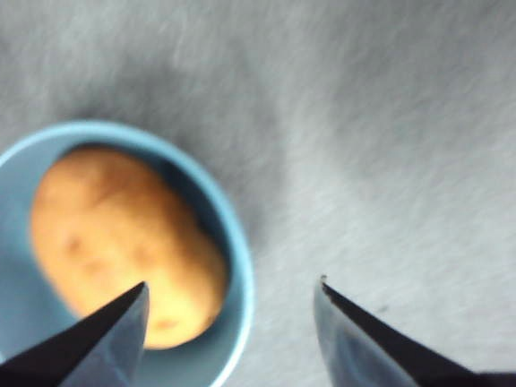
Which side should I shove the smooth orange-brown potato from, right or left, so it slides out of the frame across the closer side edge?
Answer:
right
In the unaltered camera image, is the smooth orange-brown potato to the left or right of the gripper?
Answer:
left
